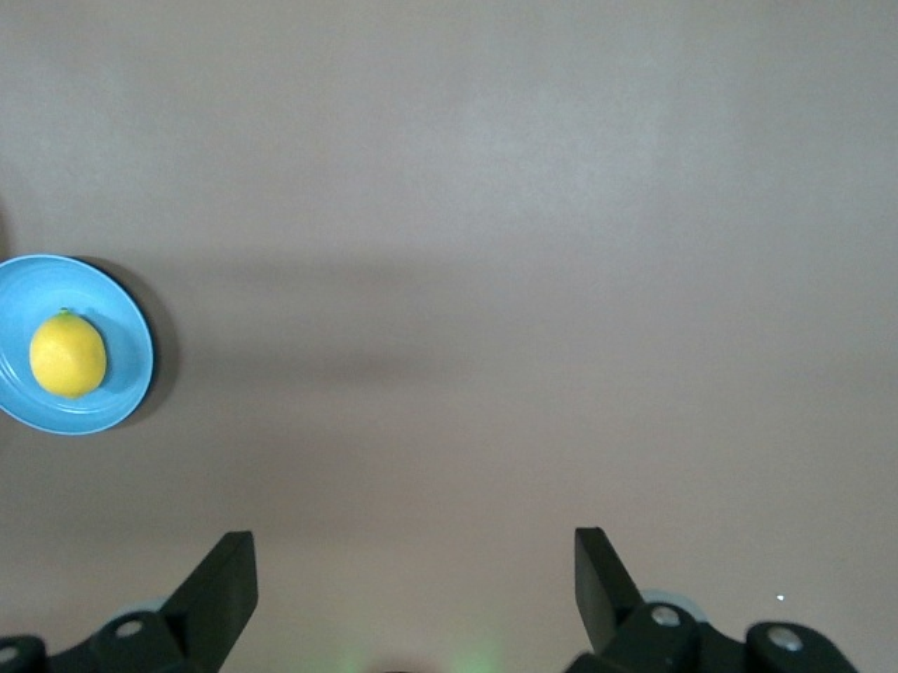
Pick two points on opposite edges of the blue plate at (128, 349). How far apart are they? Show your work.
Actual size ≈ 19.7 cm
Edges: (76, 260), (76, 433)
Size in the image = 433 - 260 = 173 px
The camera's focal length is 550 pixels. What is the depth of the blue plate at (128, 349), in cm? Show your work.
Distance = focal length * actual size / size in the image = 550 * 19.7 / 173 = 62.6 cm
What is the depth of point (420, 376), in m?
0.611
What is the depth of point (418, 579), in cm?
67.7
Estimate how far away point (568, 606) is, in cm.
68.7
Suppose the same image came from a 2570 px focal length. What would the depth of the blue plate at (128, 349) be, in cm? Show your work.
Distance = focal length * actual size / size in the image = 2570 * 19.7 / 173 = 292.7 cm
